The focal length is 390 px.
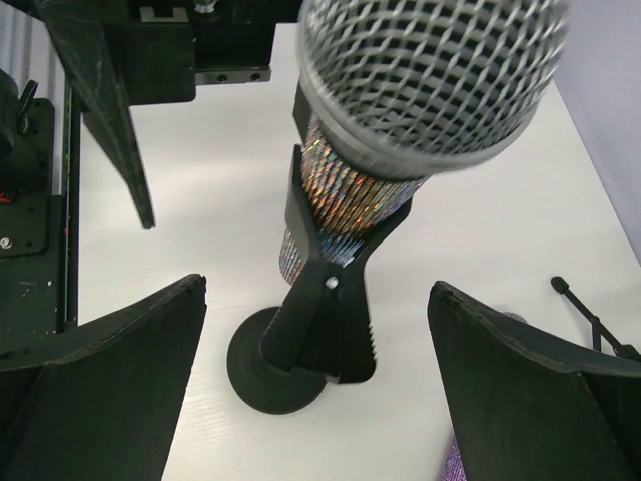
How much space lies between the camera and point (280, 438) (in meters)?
0.390

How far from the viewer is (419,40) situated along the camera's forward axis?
7.7 cm

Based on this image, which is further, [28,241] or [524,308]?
[524,308]

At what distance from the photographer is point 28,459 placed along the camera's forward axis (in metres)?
0.065

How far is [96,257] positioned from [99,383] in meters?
0.399

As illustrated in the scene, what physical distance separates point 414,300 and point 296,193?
34.9cm

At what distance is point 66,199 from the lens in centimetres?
44.5

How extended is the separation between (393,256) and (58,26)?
15.40 inches

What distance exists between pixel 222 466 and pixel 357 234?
0.338 meters

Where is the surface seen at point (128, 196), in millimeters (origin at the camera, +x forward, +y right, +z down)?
(453, -225, -50)

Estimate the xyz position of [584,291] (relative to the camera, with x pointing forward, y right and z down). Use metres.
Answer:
(0.500, 0.338, 0.066)

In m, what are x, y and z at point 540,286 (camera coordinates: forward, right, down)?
(0.493, 0.276, 0.058)

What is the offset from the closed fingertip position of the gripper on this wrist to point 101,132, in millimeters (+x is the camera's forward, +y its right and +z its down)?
(36, -102, -69)

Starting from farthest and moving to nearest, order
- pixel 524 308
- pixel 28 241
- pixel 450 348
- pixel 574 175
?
pixel 574 175, pixel 524 308, pixel 28 241, pixel 450 348

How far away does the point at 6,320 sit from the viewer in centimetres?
38.8

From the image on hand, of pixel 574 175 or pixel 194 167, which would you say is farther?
pixel 574 175

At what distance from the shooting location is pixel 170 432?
0.118 meters

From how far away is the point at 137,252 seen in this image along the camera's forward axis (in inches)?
17.05

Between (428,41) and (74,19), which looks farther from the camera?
(74,19)

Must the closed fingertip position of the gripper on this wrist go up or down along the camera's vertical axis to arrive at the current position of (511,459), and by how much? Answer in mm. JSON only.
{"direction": "down", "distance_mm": 29}

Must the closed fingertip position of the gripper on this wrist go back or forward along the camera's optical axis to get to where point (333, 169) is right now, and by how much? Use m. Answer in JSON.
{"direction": "back", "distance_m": 0.036}

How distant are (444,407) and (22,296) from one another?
1.502ft

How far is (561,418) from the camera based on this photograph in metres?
0.065

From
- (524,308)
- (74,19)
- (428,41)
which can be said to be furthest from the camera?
(524,308)

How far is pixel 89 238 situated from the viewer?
43.0 cm

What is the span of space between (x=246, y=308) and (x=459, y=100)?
380 millimetres

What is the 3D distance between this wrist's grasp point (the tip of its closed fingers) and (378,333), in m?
0.311
